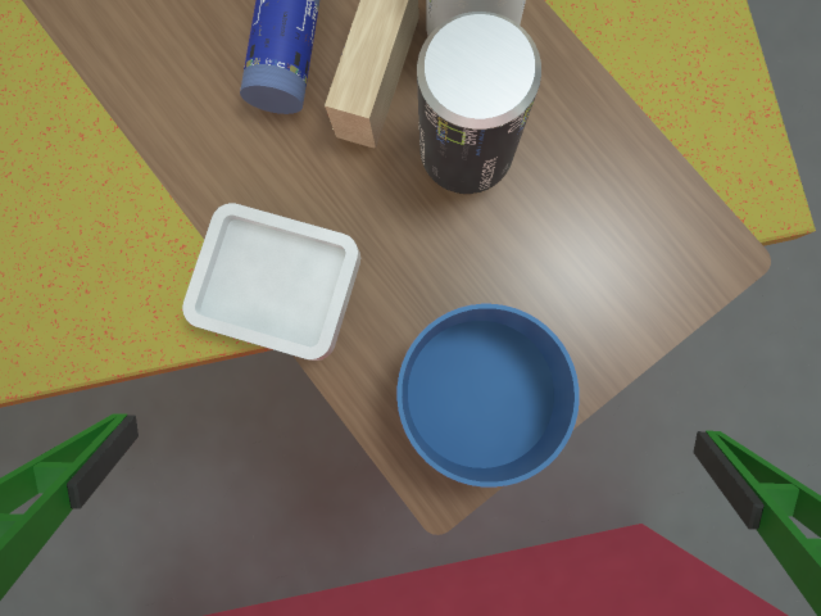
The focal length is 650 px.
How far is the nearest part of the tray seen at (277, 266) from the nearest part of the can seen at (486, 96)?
~0.07 m

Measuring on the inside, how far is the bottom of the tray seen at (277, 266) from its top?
~0.01 m

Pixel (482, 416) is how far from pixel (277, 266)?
~0.17 m

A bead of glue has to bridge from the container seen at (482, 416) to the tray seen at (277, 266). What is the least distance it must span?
~0.05 m

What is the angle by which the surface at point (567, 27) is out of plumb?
~86°

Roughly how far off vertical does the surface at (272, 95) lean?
~0°

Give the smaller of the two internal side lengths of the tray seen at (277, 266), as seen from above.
~0.07 m

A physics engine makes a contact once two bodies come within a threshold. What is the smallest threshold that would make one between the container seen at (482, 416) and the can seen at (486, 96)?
~0.08 m

